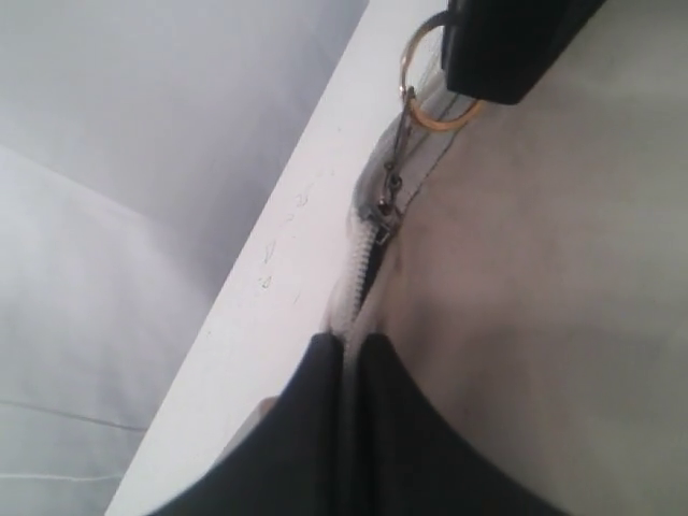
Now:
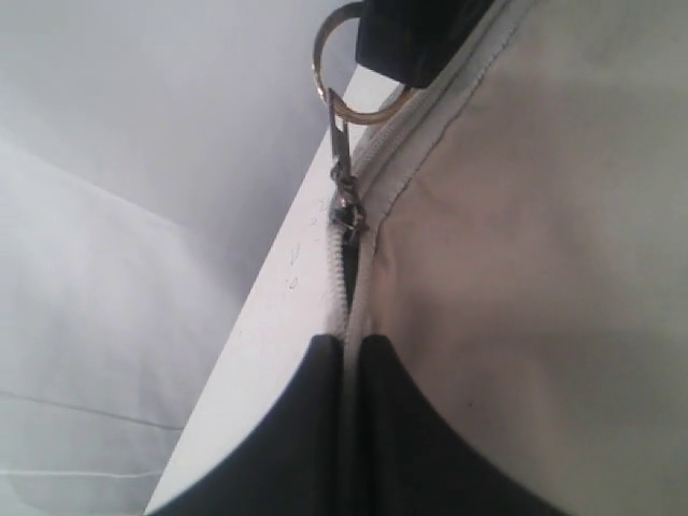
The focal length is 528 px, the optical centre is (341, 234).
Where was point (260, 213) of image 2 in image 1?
[232, 206]
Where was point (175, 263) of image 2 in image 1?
[139, 257]
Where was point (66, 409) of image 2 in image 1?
[18, 408]
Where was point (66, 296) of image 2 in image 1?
[17, 289]
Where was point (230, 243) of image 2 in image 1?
[199, 237]
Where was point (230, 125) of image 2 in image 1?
[200, 112]
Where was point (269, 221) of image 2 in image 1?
[242, 215]
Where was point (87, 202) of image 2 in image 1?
[41, 190]
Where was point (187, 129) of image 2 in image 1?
[153, 115]
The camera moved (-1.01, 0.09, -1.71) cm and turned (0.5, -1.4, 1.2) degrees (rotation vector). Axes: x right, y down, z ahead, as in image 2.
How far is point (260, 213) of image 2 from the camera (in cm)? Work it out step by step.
In image 1: (232, 206)
Lens distortion: small
Corrected for the turn = (232, 206) rotated by (-0.5, 1.4, -1.2) degrees = (245, 213)
Disparity in x = 245 - 260 = -15 px
Pixels from centre = 245 - 341 = -96 px
Depth = (focal length * move right - pixels from centre * move ahead) / disparity = (528 * (-1.01) - (-96) * (-1.71)) / (-15) = (-533.28 - 164.16) / (-15) = -697.44 / (-15) = 46.5 cm
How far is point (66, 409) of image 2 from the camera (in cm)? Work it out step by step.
In image 1: (18, 408)
Lens distortion: small
Corrected for the turn = (18, 408) rotated by (-0.5, 1.4, -1.2) degrees = (38, 417)
Disparity in x = 38 - 66 = -28 px
Pixels from centre = 38 - 341 = -303 px
Depth = (focal length * move right - pixels from centre * move ahead) / disparity = (528 * (-1.01) - (-303) * (-1.71)) / (-28) = (-533.28 - 518.13) / (-28) = -1051.41 / (-28) = 37.6 cm
